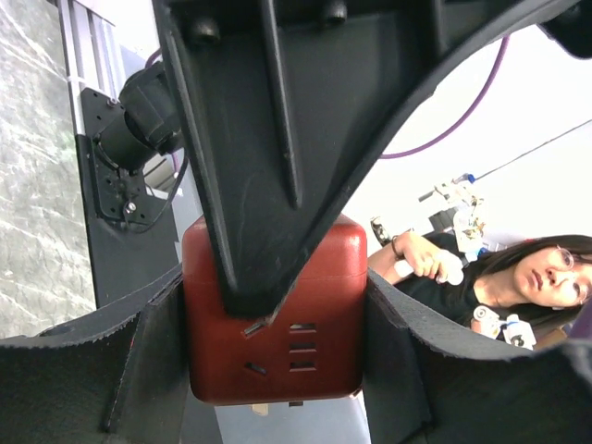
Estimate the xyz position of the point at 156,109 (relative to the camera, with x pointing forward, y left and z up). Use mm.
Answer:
(386, 148, 123)

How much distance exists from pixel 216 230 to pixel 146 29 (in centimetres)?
70.2

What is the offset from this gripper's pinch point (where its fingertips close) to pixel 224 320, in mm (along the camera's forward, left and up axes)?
(-43, 15, -11)

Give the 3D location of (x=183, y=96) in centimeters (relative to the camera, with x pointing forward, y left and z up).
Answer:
(7.7, 2.4, 2.7)

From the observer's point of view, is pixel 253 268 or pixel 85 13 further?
pixel 85 13

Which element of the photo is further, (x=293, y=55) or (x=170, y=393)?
(x=170, y=393)

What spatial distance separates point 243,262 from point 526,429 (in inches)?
2.59

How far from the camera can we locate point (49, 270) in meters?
0.34

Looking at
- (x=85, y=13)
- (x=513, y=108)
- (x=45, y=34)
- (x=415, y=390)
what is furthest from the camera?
(x=513, y=108)

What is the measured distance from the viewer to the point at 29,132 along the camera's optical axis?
0.39 metres

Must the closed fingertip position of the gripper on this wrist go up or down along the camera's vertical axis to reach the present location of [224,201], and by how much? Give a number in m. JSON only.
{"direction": "up", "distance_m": 0.023}

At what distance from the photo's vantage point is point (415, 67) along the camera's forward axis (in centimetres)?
8.5

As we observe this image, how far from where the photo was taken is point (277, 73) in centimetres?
7.9

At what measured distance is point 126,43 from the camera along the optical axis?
2.033ft

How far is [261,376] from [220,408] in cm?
36.6

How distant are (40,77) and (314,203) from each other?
0.50 metres

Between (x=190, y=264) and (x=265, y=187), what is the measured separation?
0.115ft

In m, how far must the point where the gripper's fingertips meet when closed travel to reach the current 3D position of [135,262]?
0.33

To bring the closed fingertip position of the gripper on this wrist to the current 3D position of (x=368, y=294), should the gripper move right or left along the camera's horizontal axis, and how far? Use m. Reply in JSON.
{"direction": "right", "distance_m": 0.028}

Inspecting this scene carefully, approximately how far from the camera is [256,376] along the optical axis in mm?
111

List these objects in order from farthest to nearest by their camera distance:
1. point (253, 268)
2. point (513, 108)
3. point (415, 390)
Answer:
point (513, 108)
point (253, 268)
point (415, 390)

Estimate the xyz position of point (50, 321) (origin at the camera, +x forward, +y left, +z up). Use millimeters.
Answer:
(319, 218, -86)

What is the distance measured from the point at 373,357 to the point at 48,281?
34.1cm

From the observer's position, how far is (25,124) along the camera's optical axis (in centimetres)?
39.0

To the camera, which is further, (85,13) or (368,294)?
(85,13)

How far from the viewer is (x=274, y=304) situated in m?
0.10

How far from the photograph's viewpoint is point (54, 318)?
32.3 cm
